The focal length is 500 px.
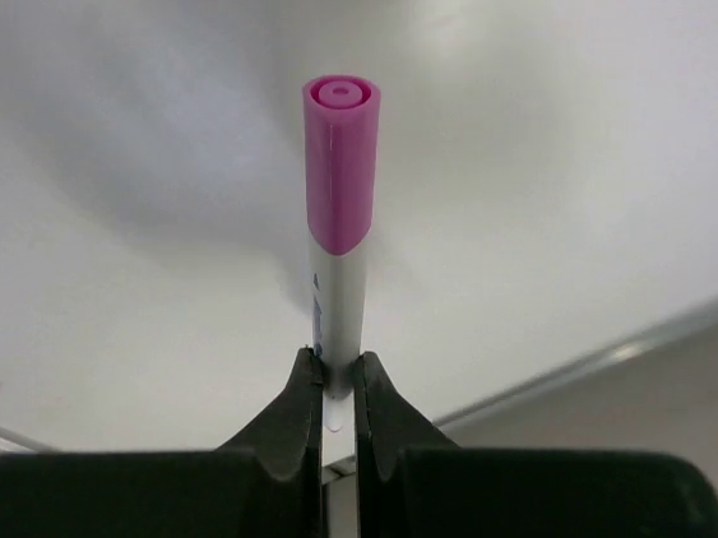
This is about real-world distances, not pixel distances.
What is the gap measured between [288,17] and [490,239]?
9.7 centimetres

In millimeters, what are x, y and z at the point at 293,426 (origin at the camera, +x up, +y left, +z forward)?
(-28, 12, 89)

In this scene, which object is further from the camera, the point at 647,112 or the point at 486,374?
the point at 486,374

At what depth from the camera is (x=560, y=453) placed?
1.36 inches

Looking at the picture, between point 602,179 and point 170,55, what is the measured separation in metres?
0.133

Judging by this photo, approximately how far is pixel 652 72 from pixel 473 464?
0.144 meters

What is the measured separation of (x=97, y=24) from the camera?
0.118m

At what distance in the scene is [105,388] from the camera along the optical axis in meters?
0.215

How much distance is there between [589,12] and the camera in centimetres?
12.7

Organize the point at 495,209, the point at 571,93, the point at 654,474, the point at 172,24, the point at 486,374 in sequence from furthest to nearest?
1. the point at 486,374
2. the point at 495,209
3. the point at 571,93
4. the point at 172,24
5. the point at 654,474

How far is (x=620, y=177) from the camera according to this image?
0.163 meters

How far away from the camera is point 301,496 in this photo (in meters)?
0.072

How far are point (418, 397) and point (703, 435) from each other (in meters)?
0.171

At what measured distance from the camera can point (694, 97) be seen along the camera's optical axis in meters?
0.146

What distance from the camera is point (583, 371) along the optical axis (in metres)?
0.242

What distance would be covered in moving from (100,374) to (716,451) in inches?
12.54

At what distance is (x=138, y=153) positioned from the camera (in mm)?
142

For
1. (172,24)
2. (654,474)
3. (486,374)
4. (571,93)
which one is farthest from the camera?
(486,374)

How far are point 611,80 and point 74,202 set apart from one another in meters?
0.159

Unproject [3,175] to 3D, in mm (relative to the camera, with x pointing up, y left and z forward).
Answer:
(27, 102, 142)

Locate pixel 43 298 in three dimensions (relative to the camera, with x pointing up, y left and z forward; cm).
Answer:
(-1.1, 11.3, 17.6)

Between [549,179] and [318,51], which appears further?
[549,179]
